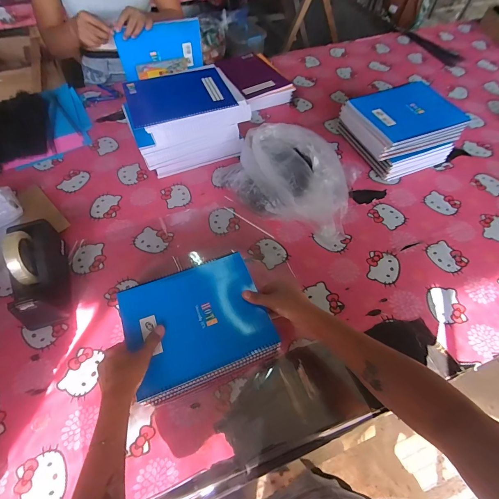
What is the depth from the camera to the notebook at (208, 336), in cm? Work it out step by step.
Opposite edges: (136, 394), (280, 339)
Physical size across the view ~ 28.0 cm
Size in the image = sqrt((280 - 136)**2 + (394 - 339)**2) = 154 px
Focal length ~ 300 px
Depth = focal length * physical size / size in the image = 300 * 28.0 / 154 = 54.5 cm
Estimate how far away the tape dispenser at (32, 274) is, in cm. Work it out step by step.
Opposite edges: (32, 221), (43, 327)
Physical size across the view ~ 21.0 cm
Size in the image = sqrt((43 - 32)**2 + (327 - 221)**2) = 107 px
Depth = focal length * physical size / size in the image = 300 * 21.0 / 107 = 58.9 cm
